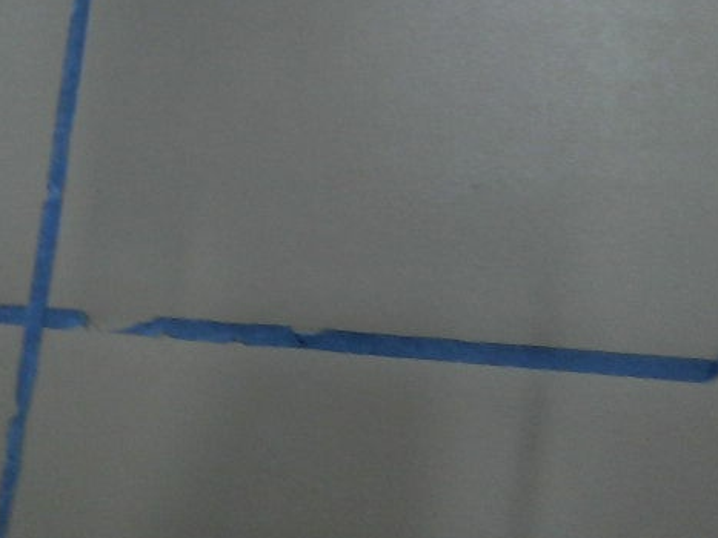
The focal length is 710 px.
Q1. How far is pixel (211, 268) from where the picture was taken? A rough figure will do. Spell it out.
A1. Three hundred twenty-nine millimetres.

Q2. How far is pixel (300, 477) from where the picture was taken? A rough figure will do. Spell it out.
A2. Three hundred thirteen millimetres.

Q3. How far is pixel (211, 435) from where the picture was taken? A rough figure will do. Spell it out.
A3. Three hundred nineteen millimetres.

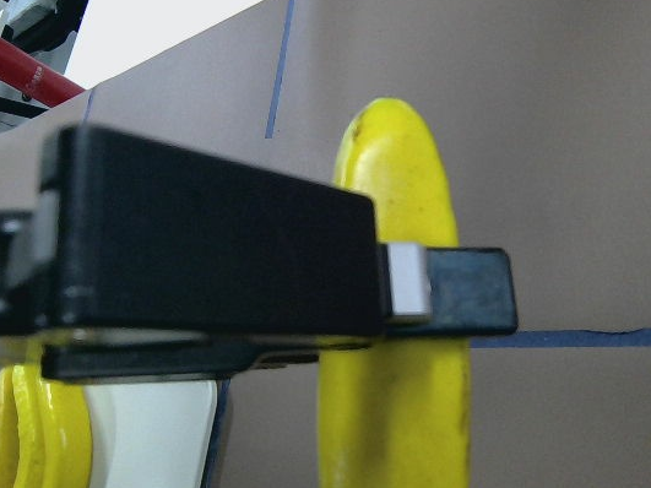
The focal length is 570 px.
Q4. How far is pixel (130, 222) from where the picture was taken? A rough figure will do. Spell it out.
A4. Seventy-one millimetres.

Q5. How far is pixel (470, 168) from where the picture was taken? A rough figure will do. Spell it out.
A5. Four hundred three millimetres.

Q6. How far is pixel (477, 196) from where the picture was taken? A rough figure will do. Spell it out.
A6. Three hundred ninety-one millimetres.

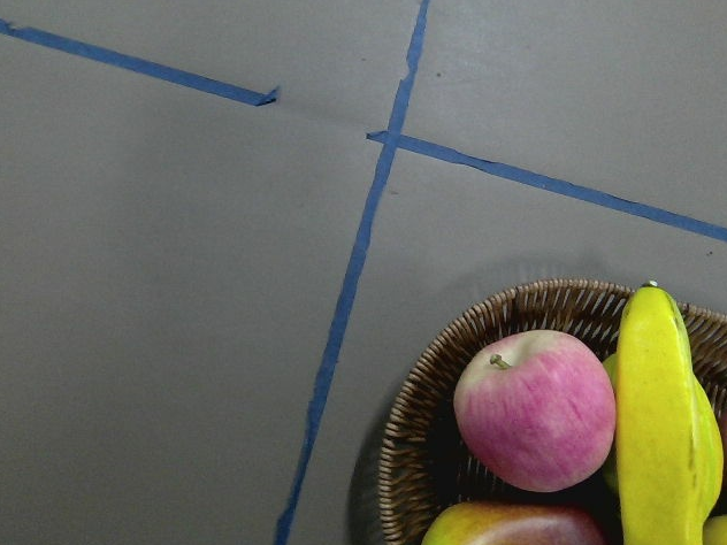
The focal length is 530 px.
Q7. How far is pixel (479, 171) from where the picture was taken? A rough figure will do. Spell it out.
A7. Three hundred seventy-three millimetres.

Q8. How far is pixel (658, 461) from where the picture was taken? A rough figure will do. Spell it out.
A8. Two hundred fifty-eight millimetres.

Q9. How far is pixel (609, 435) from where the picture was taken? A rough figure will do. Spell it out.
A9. Two hundred sixty-seven millimetres.

